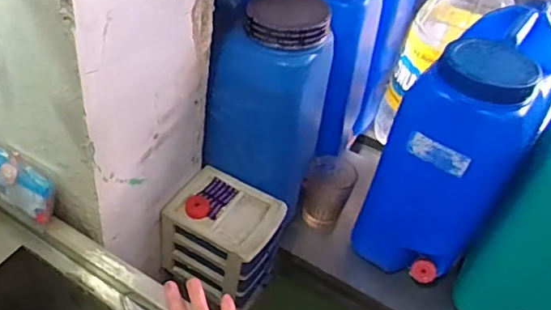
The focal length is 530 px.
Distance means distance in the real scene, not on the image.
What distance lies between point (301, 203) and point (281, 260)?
4.43 inches

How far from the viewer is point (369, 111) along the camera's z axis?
1204 mm

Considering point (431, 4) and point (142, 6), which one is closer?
point (142, 6)

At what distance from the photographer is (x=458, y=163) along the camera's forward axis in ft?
2.54

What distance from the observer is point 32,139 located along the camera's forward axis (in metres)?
0.64

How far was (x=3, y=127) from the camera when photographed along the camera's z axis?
660mm

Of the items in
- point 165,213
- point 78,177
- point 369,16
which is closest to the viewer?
point 78,177

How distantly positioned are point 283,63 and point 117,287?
37.9 cm

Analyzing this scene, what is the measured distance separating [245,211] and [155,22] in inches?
13.95

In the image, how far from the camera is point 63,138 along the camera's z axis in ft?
1.95

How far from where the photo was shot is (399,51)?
113.1cm

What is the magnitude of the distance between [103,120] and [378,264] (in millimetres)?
590

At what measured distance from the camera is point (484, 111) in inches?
28.65

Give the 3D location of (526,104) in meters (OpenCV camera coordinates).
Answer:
(0.316, -0.064, 0.742)

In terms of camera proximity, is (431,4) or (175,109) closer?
(175,109)

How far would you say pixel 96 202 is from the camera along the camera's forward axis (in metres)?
0.64

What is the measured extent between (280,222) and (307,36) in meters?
0.29

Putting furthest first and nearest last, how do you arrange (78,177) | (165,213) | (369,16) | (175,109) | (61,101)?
(369,16)
(165,213)
(175,109)
(78,177)
(61,101)

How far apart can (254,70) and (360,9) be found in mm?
215

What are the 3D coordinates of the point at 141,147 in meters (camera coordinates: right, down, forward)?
(-0.179, -0.010, 0.692)

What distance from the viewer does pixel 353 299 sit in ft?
3.22

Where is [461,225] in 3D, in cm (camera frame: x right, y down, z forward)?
(28.0, 10.9, 86.5)

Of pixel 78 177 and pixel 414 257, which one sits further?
pixel 414 257
